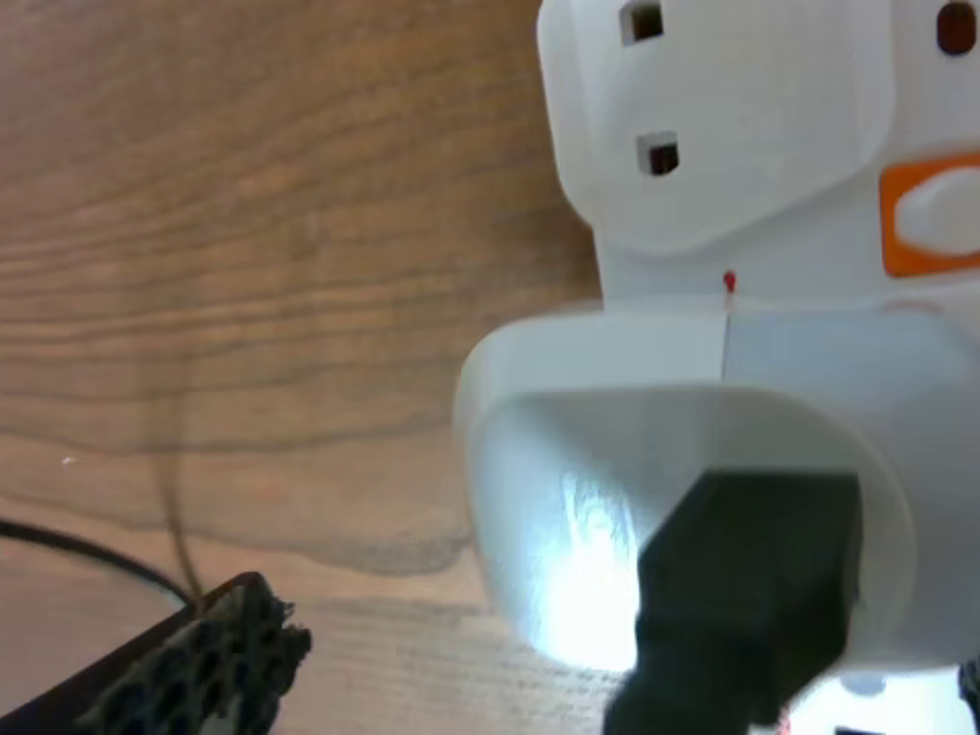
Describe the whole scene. A white power strip runs down the right side of a brown wooden surface, with an empty socket at the top and a white button in an orange surround. Below the socket is a large, glossy, rounded white object with a dark gripper finger in front of it. Another dark, textured gripper finger and a thin black cable are at the lower left.
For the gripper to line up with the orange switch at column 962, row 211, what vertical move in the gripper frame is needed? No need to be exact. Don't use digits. Up five centimetres.
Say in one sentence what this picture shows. A close-up of a white power strip on a wooden surface, with a rounded white object over part of it and black gripper fingers at the bottom edge.
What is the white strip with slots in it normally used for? It is used to supply electricity to devices that are plugged into it.
